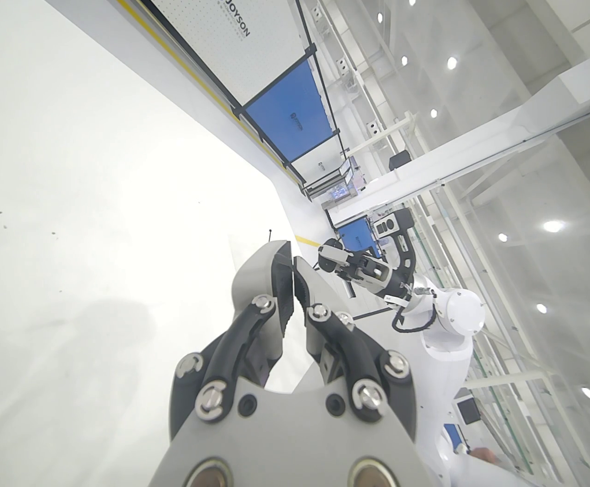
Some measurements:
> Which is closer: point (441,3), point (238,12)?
point (238,12)
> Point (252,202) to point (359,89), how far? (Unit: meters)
4.89
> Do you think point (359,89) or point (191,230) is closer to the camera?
point (191,230)
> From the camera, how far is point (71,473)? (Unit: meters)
0.12
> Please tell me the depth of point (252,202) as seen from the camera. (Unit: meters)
0.51
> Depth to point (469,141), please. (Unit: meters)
2.84
